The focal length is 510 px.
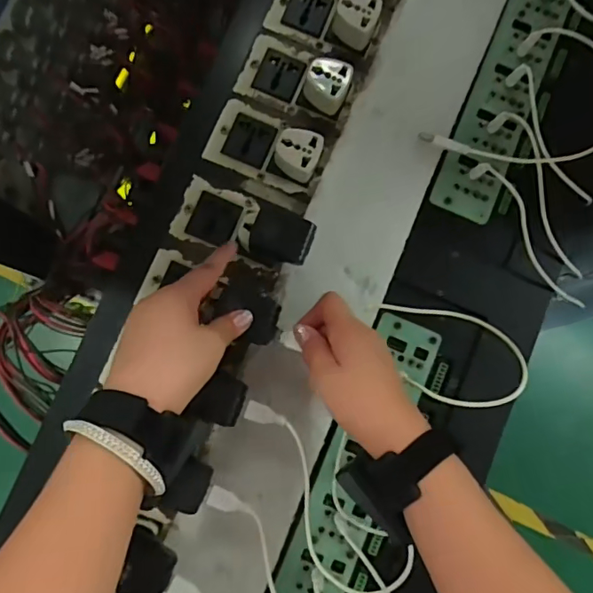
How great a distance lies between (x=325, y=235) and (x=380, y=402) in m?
0.170

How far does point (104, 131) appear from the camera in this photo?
514 millimetres

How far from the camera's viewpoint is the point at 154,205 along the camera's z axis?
466 millimetres

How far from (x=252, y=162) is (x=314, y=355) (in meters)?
0.195

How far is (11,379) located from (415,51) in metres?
0.502

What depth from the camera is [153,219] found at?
464 mm

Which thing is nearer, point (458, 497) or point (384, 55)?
point (458, 497)

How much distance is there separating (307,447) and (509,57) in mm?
422

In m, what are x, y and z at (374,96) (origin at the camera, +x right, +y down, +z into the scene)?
(0.073, -0.188, 0.480)

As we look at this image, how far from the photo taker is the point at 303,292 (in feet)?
1.489

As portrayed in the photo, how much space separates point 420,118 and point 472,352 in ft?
0.733

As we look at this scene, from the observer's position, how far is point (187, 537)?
42.7 centimetres

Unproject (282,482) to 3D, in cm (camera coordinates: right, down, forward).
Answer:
(-1.2, 16.2, 44.4)

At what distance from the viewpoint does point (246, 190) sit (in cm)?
46.9

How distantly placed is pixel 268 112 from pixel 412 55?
14.9 cm

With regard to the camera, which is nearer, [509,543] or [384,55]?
[509,543]

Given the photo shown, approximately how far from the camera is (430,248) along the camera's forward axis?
1.563 ft

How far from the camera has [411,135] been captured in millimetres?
476

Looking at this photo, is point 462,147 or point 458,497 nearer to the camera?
point 458,497

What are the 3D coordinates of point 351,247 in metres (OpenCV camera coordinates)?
(0.050, -0.045, 0.464)

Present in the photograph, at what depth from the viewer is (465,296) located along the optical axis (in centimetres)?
47.5
